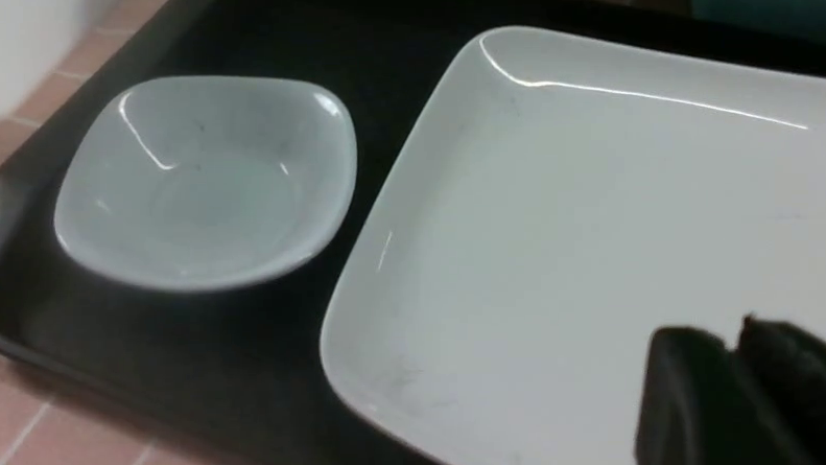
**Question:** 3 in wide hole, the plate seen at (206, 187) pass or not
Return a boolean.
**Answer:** False

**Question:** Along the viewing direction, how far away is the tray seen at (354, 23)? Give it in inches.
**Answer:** Approx. 20.6 in

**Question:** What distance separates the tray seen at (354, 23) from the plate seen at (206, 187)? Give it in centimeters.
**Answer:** Approx. 13.6 cm

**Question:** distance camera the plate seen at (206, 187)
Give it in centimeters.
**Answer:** Approx. 44.4 cm

